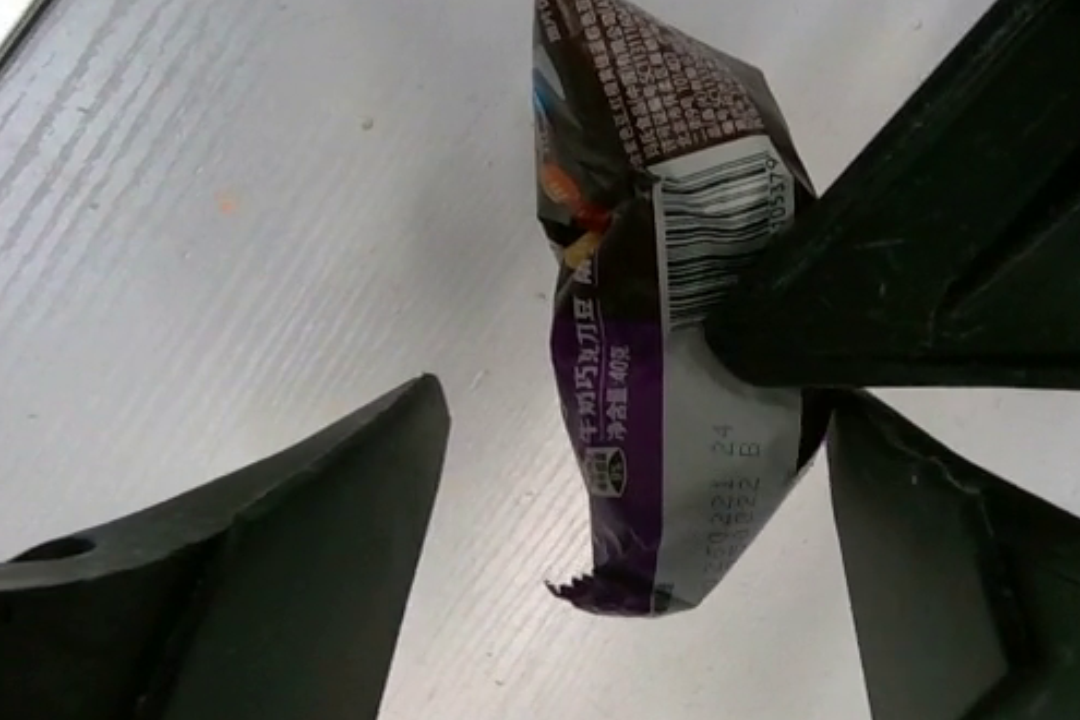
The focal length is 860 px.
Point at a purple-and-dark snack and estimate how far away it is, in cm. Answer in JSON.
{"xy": [670, 173], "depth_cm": 11.7}
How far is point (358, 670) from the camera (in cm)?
10.7
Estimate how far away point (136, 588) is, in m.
0.062
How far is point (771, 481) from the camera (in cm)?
13.5
